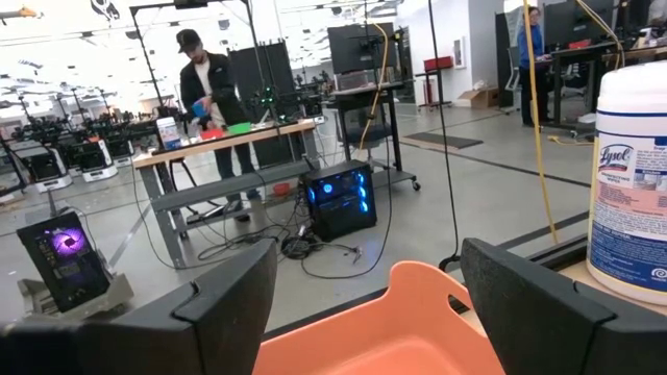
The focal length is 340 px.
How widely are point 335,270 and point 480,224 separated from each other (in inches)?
35.82

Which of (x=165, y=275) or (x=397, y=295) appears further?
(x=165, y=275)

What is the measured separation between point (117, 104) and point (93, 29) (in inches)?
34.18

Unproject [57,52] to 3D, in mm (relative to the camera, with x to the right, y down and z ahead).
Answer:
(-3243, -1615, 3886)

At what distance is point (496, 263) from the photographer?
3.41 inches

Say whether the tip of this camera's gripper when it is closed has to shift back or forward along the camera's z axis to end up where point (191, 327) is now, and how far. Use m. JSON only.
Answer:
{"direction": "back", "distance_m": 0.052}

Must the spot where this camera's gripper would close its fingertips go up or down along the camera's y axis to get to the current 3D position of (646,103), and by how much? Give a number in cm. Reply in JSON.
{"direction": "up", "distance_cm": 8.5}

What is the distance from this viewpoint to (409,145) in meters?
4.015

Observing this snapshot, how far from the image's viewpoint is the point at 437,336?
293 mm

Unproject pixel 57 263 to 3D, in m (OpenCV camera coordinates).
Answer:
(-1.453, 0.375, 1.741)

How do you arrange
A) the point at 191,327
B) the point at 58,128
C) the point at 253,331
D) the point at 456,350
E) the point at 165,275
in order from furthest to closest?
the point at 58,128 > the point at 165,275 > the point at 456,350 > the point at 253,331 > the point at 191,327

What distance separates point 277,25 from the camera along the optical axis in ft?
13.287

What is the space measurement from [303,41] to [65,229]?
3.366m

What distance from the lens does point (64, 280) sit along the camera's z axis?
69.47 inches

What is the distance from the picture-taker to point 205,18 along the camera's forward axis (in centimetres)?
369.5

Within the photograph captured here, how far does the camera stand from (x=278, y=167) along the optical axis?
2.235 meters

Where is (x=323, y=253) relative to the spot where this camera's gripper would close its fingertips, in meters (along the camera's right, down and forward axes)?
(-0.088, 0.361, 1.948)

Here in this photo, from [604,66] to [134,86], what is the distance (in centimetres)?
533.4

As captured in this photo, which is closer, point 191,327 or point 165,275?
point 191,327

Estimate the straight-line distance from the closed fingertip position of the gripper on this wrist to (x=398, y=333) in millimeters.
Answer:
239

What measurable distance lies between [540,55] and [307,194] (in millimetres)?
3127

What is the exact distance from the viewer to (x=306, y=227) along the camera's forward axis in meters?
2.411

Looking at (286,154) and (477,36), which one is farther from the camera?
(477,36)

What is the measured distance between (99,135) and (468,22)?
513.4 centimetres

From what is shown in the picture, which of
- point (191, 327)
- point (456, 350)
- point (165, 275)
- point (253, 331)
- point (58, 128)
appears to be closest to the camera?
point (191, 327)

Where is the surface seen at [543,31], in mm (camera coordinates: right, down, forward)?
(2101, -1619, 3387)

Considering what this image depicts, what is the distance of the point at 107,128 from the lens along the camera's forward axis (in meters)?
4.207
